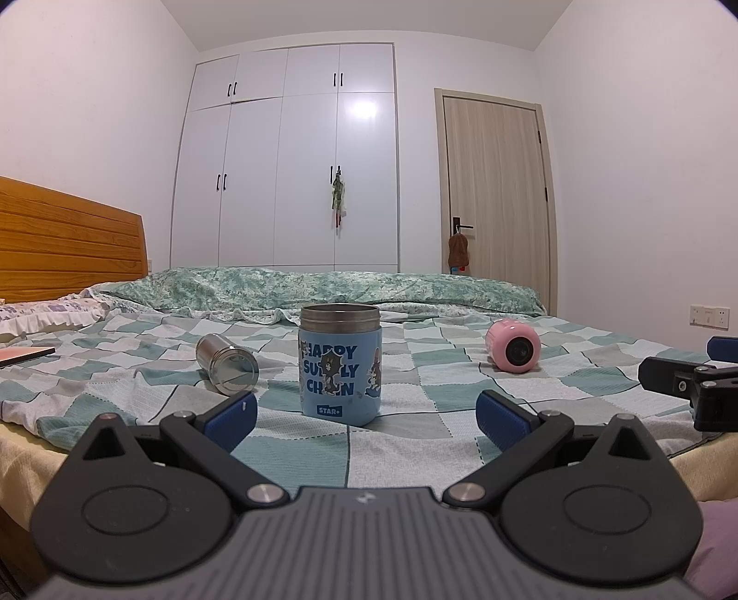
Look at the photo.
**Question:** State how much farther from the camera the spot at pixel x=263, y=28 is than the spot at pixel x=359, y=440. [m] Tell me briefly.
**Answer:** by 1.83 m

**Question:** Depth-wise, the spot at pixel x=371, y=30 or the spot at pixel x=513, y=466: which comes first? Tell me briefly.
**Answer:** The spot at pixel x=513, y=466, it seems.

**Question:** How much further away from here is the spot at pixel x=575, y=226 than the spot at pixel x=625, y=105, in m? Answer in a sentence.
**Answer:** It's 0.78 m deeper.

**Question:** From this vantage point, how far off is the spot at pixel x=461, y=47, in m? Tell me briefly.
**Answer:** About 2.27 m.

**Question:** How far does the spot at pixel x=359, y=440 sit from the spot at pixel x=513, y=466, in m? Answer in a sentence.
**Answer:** They're about 0.21 m apart.

